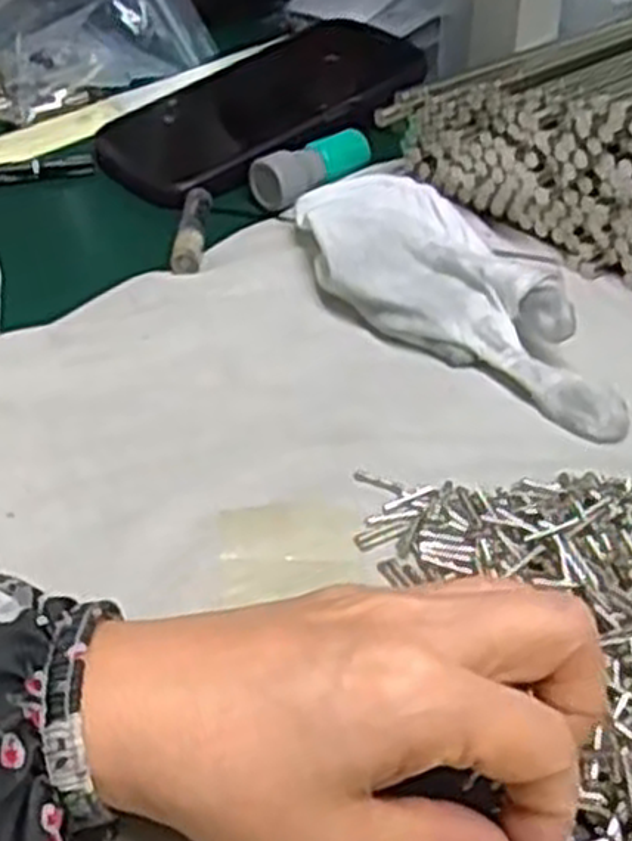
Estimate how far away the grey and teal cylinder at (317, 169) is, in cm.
51.8
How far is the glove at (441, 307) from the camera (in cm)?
42.9
